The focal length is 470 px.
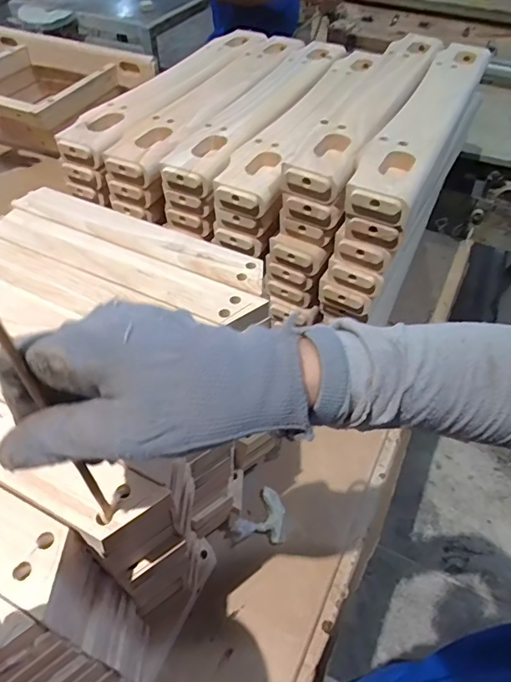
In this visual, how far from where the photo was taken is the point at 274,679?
0.465m

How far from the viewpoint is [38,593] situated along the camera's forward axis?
0.249 meters

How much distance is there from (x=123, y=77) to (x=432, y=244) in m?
0.835

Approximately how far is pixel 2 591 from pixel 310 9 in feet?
5.382

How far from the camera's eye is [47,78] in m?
1.254

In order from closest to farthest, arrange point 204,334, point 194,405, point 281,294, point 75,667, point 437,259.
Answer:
1. point 194,405
2. point 204,334
3. point 75,667
4. point 281,294
5. point 437,259

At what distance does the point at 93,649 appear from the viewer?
12.15 inches

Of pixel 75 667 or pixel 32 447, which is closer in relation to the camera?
pixel 32 447

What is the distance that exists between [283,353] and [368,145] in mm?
397

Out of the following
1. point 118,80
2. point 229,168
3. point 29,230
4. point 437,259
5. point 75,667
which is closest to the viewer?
point 75,667

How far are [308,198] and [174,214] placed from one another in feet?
0.603

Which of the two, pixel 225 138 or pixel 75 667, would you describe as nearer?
pixel 75 667

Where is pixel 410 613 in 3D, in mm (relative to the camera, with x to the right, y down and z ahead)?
(397, 697, 1203)

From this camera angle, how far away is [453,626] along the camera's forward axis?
1.178 m

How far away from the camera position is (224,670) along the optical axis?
0.470m

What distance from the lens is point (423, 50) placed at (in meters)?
0.725

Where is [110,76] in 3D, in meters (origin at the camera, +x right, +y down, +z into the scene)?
(-0.350, -0.638, 1.132)

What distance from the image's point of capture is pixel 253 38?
33.20 inches

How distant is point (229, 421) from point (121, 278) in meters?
0.262

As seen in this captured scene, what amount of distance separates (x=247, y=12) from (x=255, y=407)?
1.586 metres

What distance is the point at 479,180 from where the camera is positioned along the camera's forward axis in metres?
1.030

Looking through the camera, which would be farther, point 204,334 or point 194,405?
point 204,334

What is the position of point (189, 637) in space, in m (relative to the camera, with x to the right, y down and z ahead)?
(-0.069, 0.311, 0.493)
